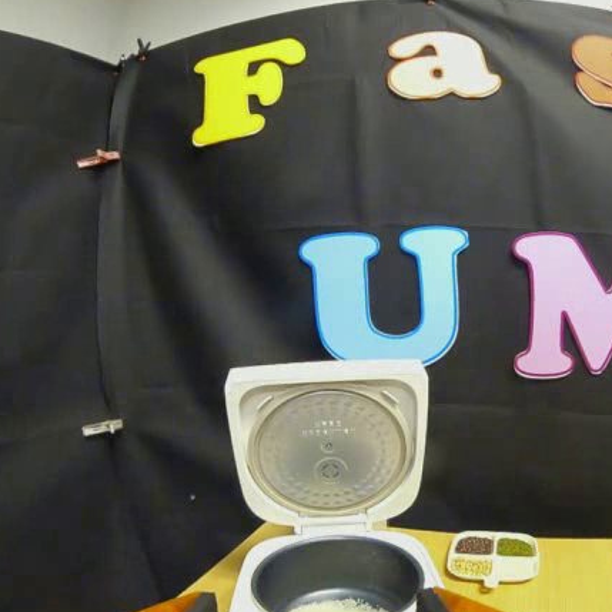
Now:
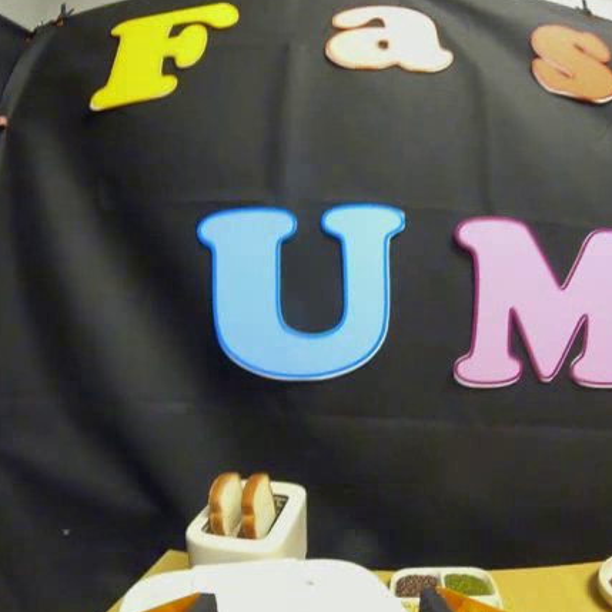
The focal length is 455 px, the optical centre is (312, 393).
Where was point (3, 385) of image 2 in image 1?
[144, 379]
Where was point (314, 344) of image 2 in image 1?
[398, 343]
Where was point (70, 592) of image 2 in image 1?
[195, 548]
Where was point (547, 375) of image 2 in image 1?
[596, 369]
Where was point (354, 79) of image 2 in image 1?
[416, 108]
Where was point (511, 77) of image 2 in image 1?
[555, 94]
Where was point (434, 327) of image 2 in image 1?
[498, 327]
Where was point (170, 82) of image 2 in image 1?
[258, 120]
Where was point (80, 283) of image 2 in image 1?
[206, 296]
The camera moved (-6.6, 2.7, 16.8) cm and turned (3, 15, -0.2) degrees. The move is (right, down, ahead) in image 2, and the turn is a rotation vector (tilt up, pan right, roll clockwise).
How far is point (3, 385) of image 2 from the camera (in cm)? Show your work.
In image 1: (144, 379)
Lens distortion: too large to triangulate
Estimated depth ≈ 72.8 cm
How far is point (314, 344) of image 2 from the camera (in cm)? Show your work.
In image 1: (398, 343)
Lens distortion: too large to triangulate
Estimated depth ≈ 72.1 cm
